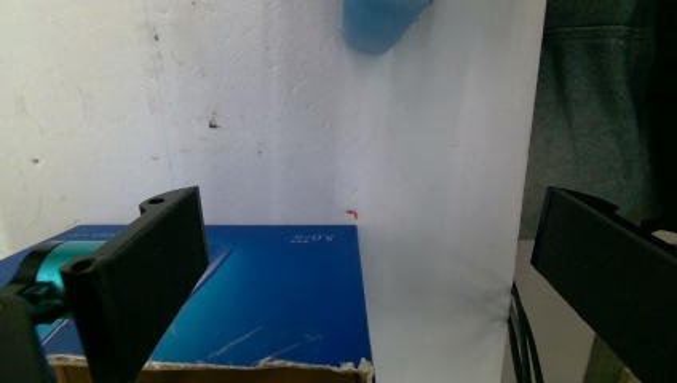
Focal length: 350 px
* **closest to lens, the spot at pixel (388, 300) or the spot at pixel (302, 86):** spot at pixel (302, 86)
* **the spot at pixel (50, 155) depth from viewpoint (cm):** 28.5
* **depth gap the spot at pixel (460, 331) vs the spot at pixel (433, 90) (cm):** 5.4
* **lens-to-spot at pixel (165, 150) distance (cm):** 28.3
